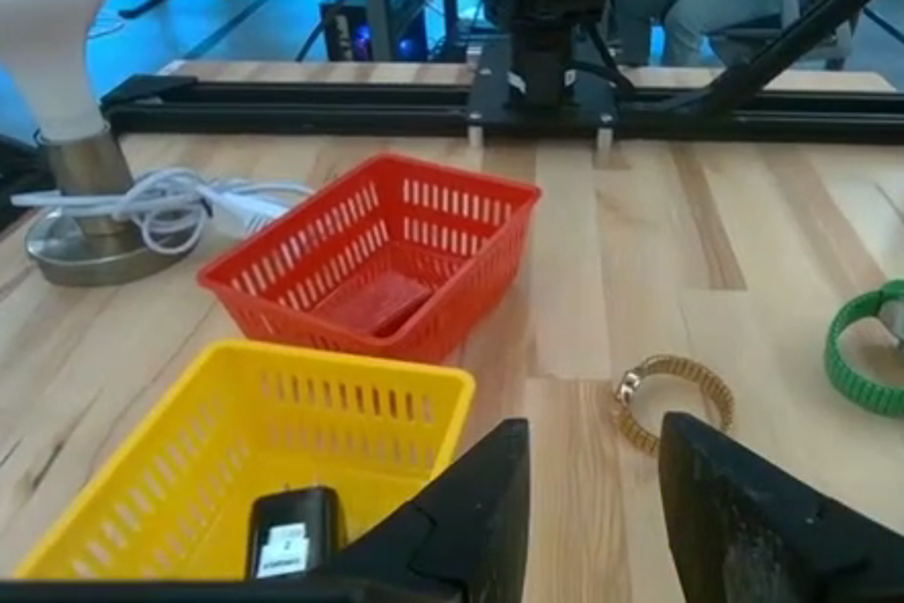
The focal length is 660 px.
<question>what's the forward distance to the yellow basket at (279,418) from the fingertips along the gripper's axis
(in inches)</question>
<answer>6.1</answer>
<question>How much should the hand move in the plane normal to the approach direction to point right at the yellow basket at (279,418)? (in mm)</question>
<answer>122 left and 75 down</answer>
